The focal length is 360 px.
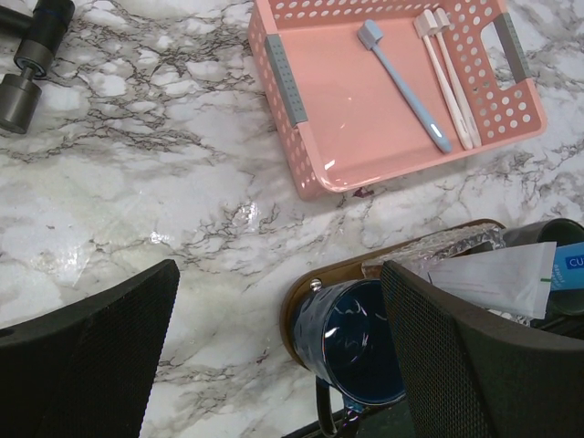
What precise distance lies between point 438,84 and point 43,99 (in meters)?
0.44

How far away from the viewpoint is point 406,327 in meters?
0.12

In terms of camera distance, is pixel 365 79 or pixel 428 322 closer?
pixel 428 322

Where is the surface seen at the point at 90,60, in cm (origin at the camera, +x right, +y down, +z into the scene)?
(-18.9, -15.1, 32.8)

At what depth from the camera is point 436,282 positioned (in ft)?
0.93

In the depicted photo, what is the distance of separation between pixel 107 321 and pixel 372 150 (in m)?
0.36

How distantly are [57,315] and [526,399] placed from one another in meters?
0.10

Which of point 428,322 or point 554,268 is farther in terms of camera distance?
point 554,268

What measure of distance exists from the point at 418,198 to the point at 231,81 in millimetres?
249

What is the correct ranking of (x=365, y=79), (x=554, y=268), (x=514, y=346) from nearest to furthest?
(x=514, y=346), (x=554, y=268), (x=365, y=79)

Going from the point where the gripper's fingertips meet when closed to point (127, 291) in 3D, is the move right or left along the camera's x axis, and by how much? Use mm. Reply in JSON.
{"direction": "left", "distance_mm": 44}

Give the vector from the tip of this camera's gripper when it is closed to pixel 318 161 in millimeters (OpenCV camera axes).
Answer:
(26, -70, 145)

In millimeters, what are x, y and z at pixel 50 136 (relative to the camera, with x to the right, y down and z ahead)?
(-212, -76, 307)

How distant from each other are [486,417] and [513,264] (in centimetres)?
19.3

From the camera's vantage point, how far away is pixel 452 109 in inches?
17.79

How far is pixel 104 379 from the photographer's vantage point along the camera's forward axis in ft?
0.30

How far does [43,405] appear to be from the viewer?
0.231 ft

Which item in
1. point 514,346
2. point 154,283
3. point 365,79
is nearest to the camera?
point 514,346

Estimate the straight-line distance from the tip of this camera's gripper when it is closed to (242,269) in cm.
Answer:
20.2

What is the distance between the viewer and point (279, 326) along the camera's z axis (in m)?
0.35

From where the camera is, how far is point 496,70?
0.50 metres

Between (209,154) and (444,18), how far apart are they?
0.35m

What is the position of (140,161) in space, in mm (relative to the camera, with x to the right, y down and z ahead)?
(-142, -57, 329)

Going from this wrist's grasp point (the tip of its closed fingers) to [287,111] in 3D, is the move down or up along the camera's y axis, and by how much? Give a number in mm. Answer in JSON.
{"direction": "up", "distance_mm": 113}

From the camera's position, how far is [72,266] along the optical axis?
0.980 ft

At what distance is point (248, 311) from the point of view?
34.1 centimetres

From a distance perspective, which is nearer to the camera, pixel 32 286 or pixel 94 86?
pixel 32 286
